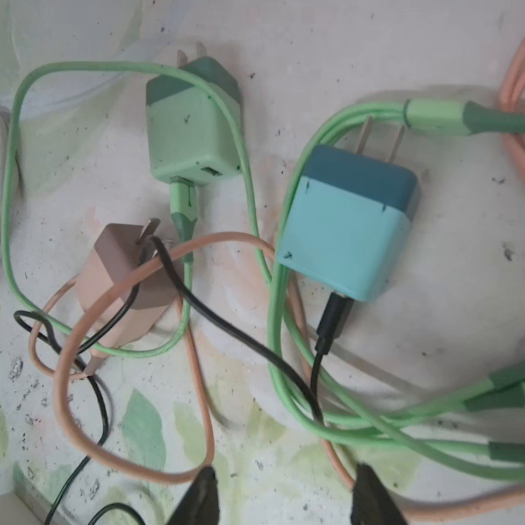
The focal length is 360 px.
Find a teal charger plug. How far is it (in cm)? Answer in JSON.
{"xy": [357, 194], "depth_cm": 12.6}
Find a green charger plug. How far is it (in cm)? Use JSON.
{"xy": [192, 147], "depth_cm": 15.9}
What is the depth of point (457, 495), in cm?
13.1
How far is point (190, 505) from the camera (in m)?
0.08
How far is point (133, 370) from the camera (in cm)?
20.2
